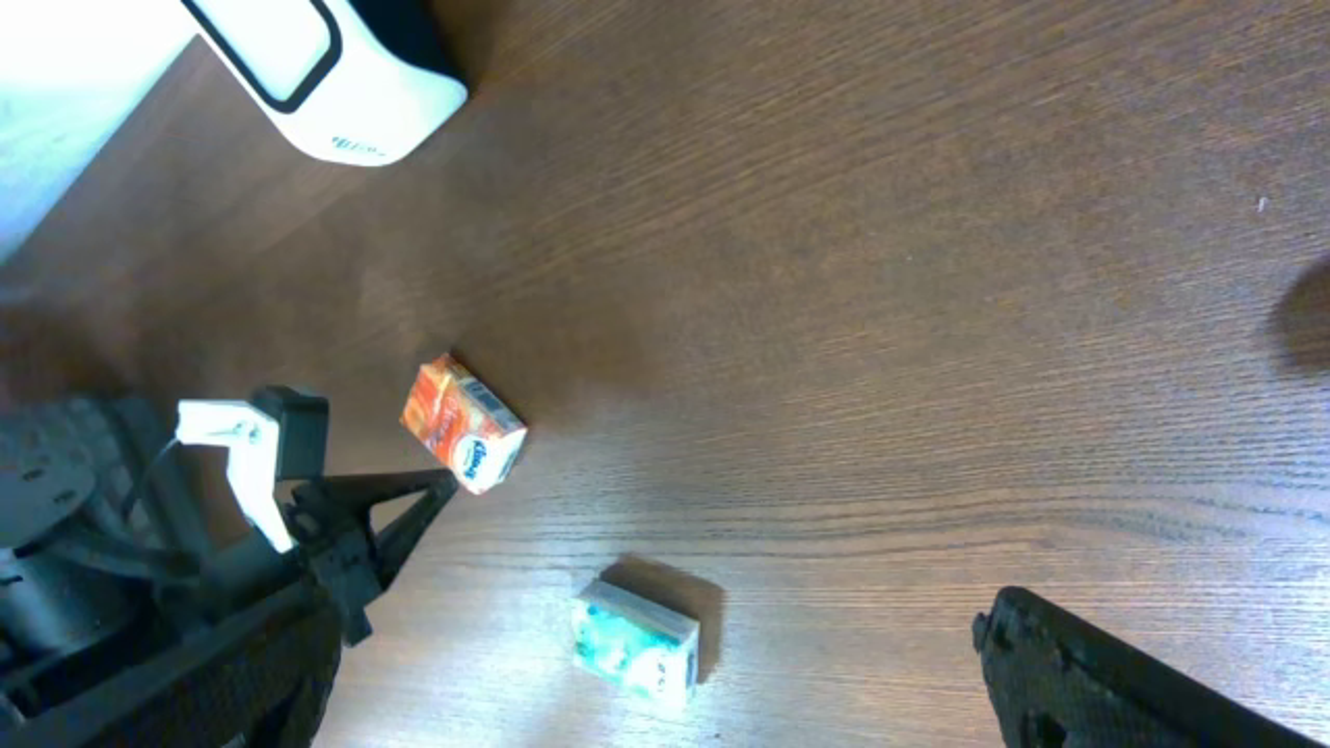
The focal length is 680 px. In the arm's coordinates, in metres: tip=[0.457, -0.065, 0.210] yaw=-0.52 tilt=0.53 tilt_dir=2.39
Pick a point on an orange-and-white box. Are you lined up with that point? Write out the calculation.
Orange-and-white box: pixel (464, 424)
Where the gripper would land: (926, 319)
Offset right in the picture ~ -0.248 m
Offset up in the picture ~ -0.092 m
Picture right, in the arm's axes = (cos(yaw), sin(yaw)) = (cos(-0.52), sin(-0.52)) = (0.868, -0.497)
Picture up, in the arm's axes = (-sin(yaw), cos(yaw)) = (0.497, 0.868)
Move = offset right * picture right + offset up * picture up = -0.248 * (0.868, -0.497) + (-0.092) * (0.497, 0.868) = (-0.261, 0.043) m
New position = tip + move = (0.457, -0.065) + (-0.261, 0.043) = (0.196, -0.022) m
Length of the move = sqrt((-0.261)**2 + 0.043**2) = 0.265 m
Lined up (within 0.02 m)? 0.265 >= 0.02, so no
